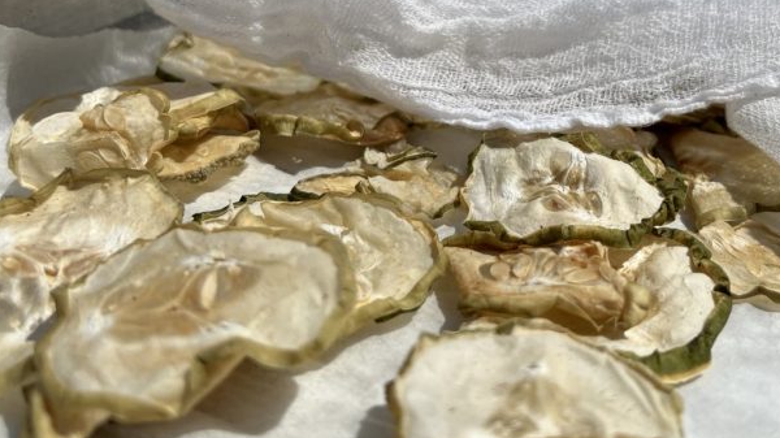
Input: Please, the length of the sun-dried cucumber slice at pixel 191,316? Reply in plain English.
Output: The span of the sun-dried cucumber slice at pixel 191,316 along its longest direction is 5.0 cm.
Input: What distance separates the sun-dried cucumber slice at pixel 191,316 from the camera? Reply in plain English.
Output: From where the picture was taken, the sun-dried cucumber slice at pixel 191,316 is about 27.0 cm away.
